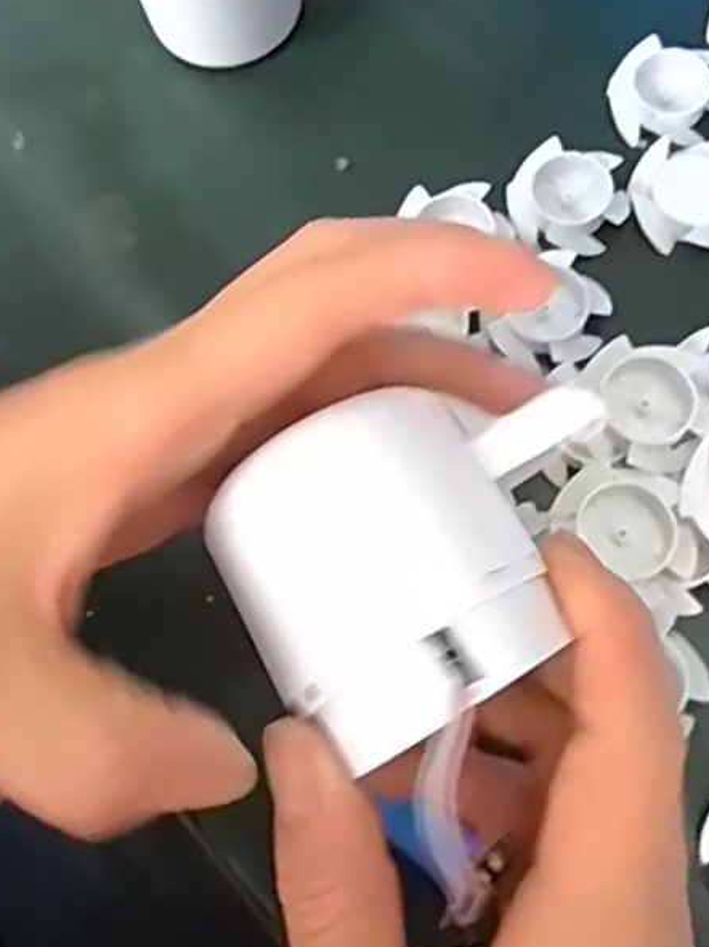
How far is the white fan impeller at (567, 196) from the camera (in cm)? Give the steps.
Edge pixels: (505, 198), (627, 198)
True span: about 4.2 cm
Apparent span = 627 - 505 = 122 px
Focal length: about 930 px
Distance = focal length * true span / apparent span = 930 * 4.2 / 122 = 32.0 cm
